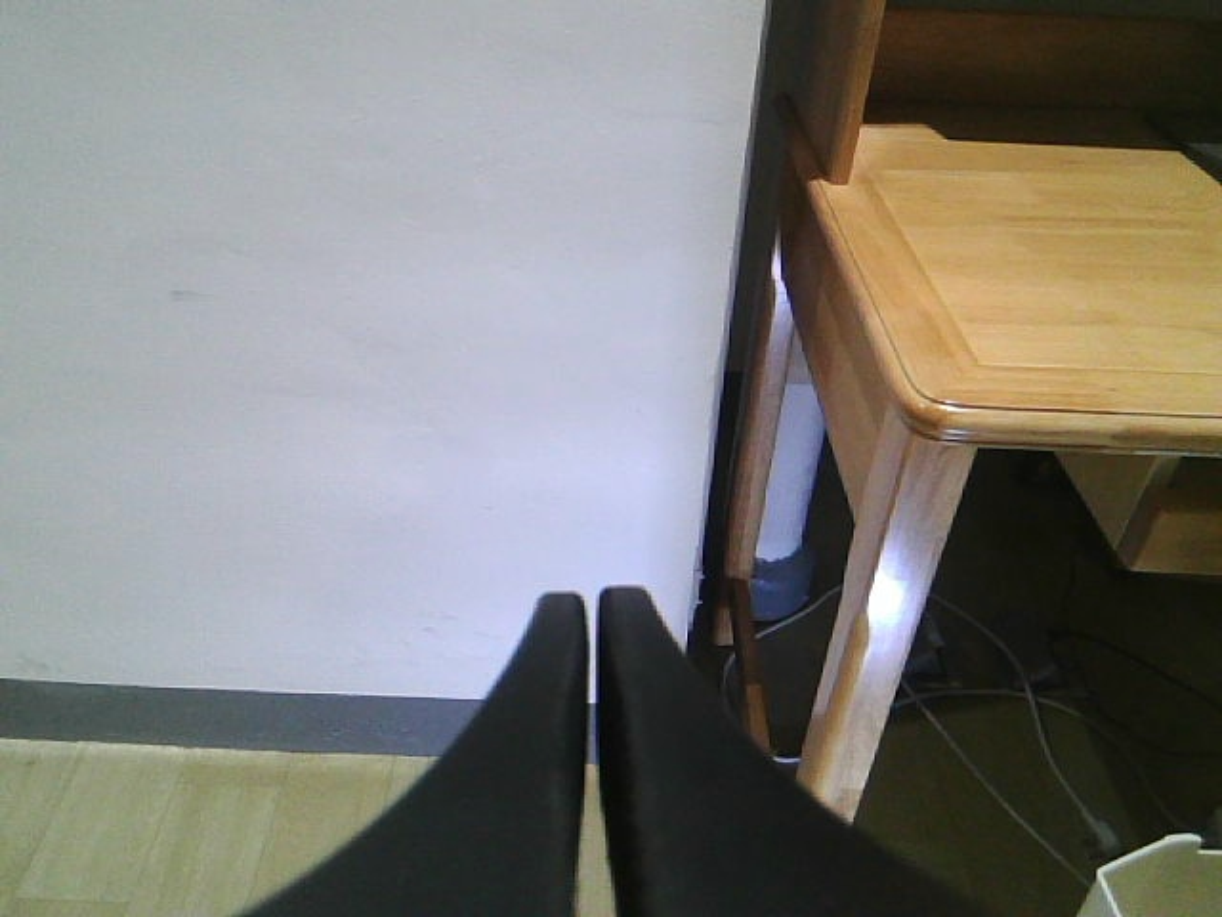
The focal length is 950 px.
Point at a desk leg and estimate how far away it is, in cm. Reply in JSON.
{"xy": [913, 486], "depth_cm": 53.6}
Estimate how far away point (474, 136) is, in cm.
70.8
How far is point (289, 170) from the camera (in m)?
0.727
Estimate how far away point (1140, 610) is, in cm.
141.2
